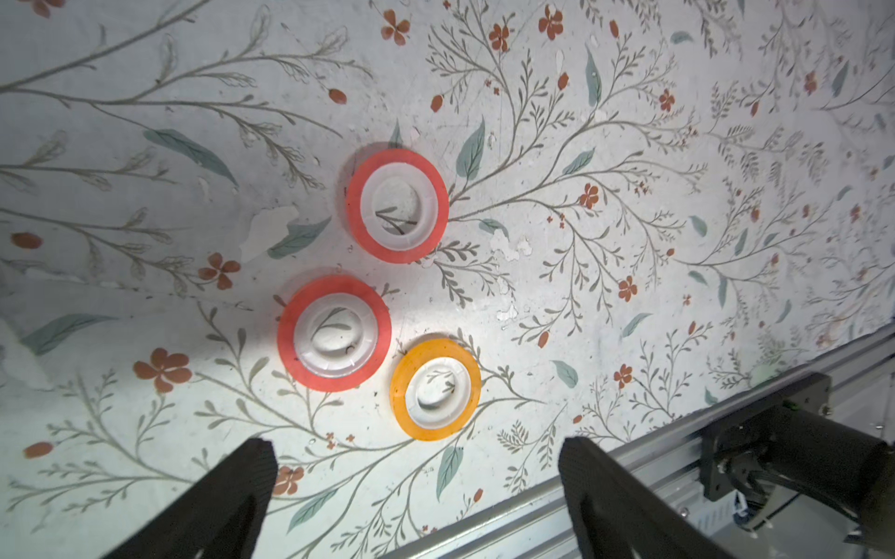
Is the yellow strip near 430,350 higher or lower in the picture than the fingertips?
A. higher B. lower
A. higher
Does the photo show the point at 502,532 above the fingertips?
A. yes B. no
B. no
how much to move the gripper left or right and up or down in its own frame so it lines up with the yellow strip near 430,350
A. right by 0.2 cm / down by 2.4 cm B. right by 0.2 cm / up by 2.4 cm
A. right by 0.2 cm / down by 2.4 cm
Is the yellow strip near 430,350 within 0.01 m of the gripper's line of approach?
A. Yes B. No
B. No
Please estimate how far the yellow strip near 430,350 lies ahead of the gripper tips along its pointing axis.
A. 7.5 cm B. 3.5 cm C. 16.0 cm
A. 7.5 cm
